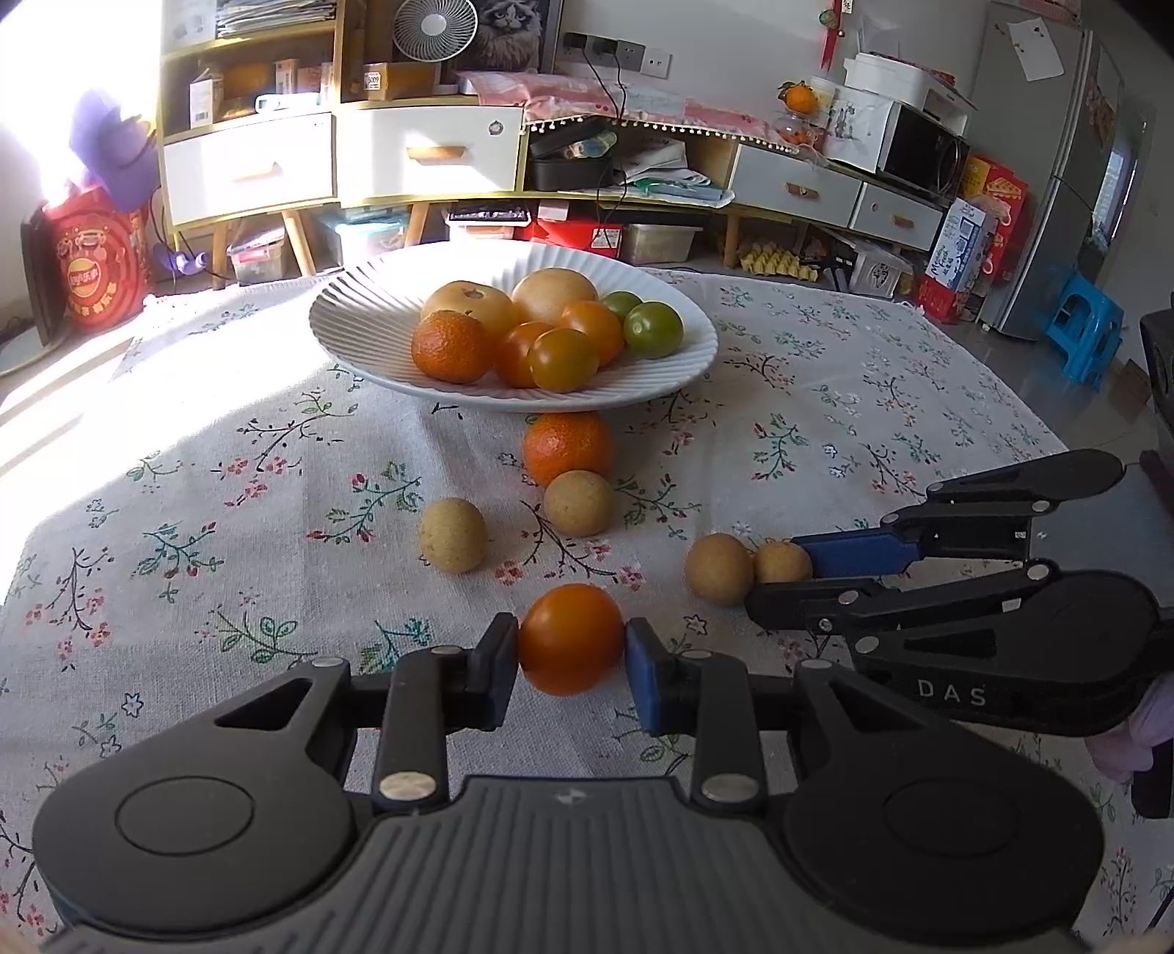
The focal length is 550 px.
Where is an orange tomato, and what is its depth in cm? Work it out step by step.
Location: (571, 638)
Edge pixels: (571, 583), (571, 696)
Apparent span = 696 − 583 = 113 px
Actual span ≈ 3.0 cm
Distance from the camera = focal length × actual span / apparent span = 550 × 3.0 / 113 = 14.6 cm
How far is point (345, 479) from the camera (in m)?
0.209
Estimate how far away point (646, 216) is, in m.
1.172
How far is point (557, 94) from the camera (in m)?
0.896
